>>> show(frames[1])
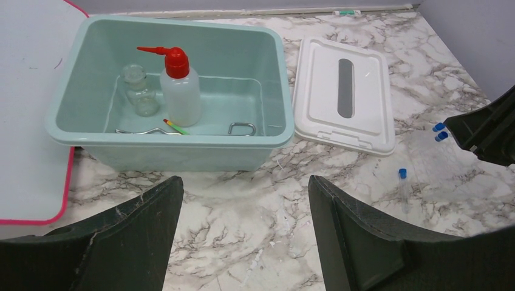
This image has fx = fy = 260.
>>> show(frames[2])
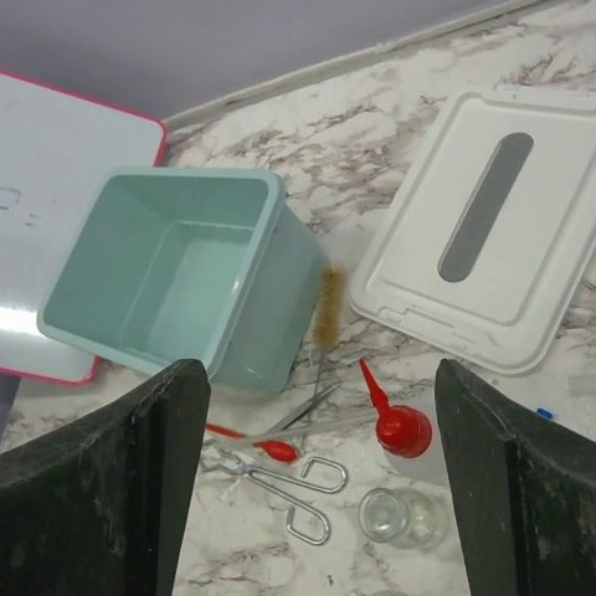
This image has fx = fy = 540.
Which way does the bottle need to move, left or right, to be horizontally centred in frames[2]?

left

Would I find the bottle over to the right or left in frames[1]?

left

